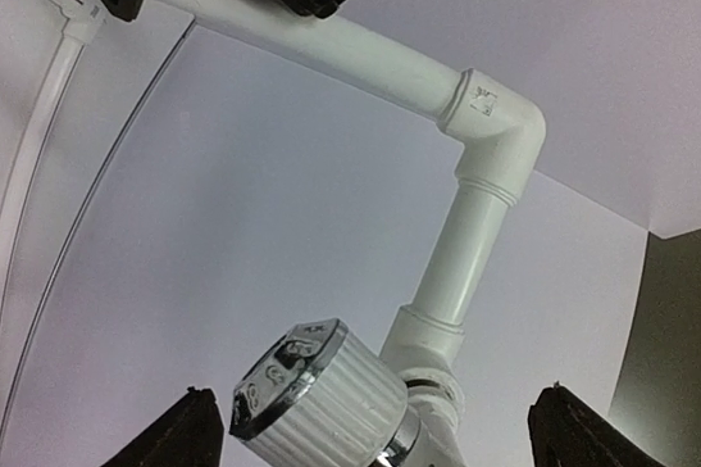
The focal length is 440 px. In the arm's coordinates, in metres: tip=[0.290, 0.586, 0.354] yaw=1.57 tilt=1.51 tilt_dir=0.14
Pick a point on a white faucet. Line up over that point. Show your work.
White faucet: at (327, 406)
Going straight down, the gripper lands at: (384, 415)
Gap right in the picture: about 0.006 m (as if seen from straight overhead; perspective puts the point's pixel left of the landing spot)
Gap up in the picture: about 0.009 m
Picture right, in the arm's axes = (cos(yaw), sin(yaw)) = (cos(1.57), sin(1.57)) = (0.001, 1.000)
Picture up, in the arm's axes = (-sin(yaw), cos(yaw)) = (-1.000, 0.001)
Move = gap right * picture right + gap up * picture up = 0.006 * (0.001, 1.000) + 0.009 * (-1.000, 0.001) = (-0.009, 0.006) m
New position = tip + move = (0.290, 0.586) + (-0.009, 0.006) = (0.281, 0.592) m
Length of the move = sqrt((-0.009)^2 + 0.006^2) = 0.011 m
Lined up before moving (within 0.02 m)? 0.011 < 0.02, so yes
